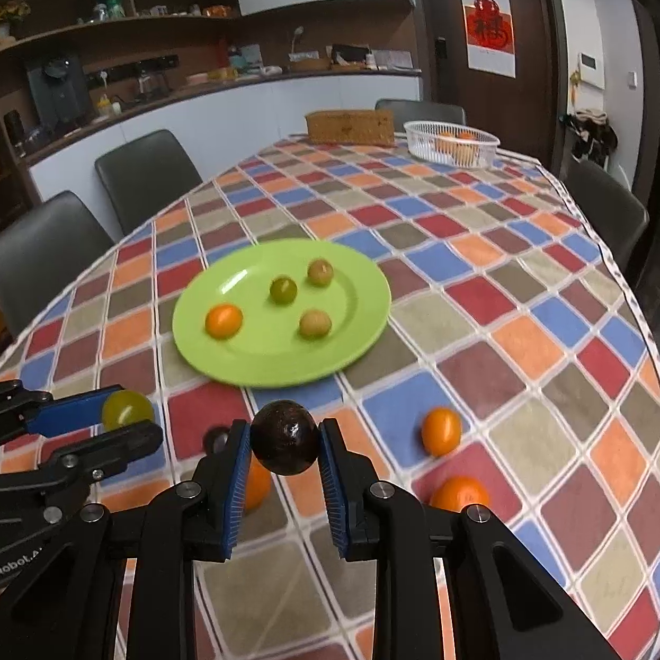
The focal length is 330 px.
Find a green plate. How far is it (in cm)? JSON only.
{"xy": [268, 354], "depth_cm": 29.1}
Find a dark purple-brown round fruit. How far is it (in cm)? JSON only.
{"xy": [283, 430], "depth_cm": 11.0}
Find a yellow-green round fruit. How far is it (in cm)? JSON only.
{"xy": [124, 409], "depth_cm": 13.6}
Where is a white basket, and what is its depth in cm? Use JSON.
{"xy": [433, 141], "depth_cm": 61.3}
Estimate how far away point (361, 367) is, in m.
0.27
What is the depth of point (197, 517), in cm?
7.1
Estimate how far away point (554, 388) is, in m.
0.22
